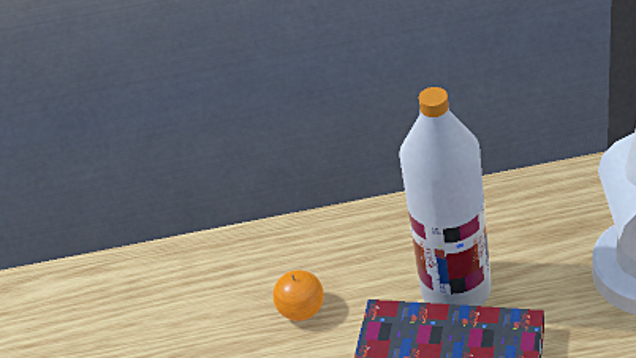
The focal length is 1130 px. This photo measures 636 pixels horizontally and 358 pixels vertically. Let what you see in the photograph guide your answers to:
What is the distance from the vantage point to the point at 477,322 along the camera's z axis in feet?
4.271

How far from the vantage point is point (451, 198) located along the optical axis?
1.219m

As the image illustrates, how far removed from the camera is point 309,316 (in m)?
1.370

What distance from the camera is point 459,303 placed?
4.404ft

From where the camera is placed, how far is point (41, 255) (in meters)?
1.966

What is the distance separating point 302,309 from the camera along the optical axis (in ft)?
4.456

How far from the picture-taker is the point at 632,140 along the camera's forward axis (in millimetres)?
1259

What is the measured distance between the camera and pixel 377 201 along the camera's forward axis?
1516 mm

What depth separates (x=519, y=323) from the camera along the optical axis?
128.9 centimetres
